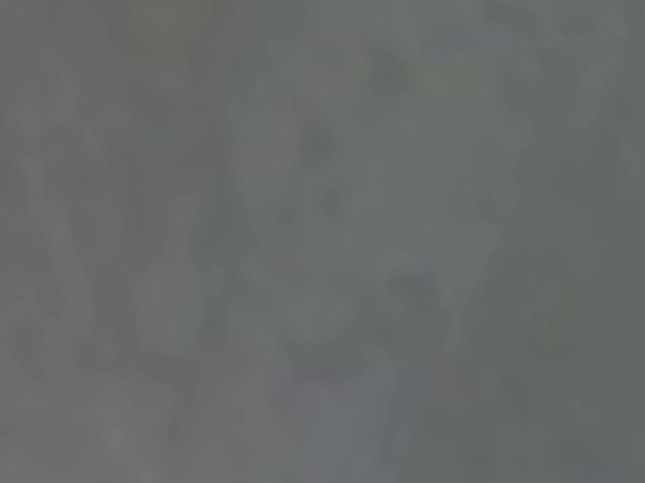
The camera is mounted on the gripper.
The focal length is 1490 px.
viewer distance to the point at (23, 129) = 0.676 m
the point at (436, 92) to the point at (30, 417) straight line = 0.228 m
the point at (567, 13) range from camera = 0.570 m
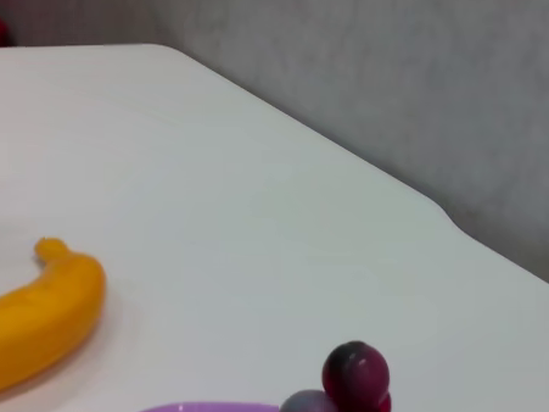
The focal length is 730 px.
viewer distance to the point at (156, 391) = 0.356 m
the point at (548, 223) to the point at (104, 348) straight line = 0.375 m
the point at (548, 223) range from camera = 0.588 m
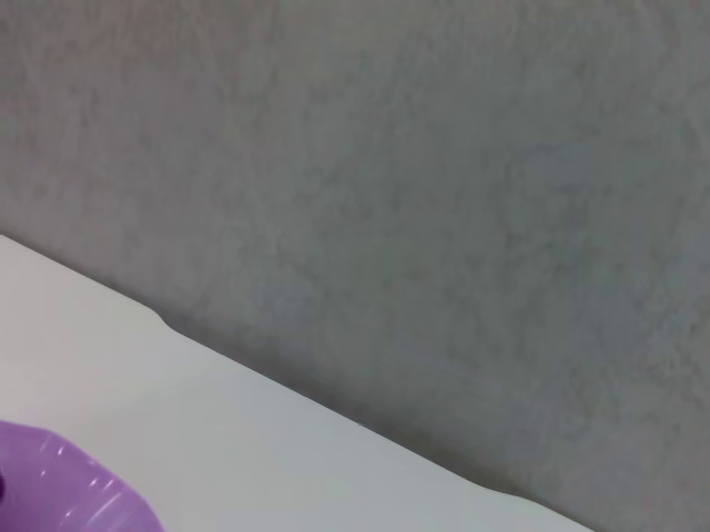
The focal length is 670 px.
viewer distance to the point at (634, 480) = 0.519 m
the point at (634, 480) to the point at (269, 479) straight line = 0.282 m
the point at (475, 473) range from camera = 0.571 m
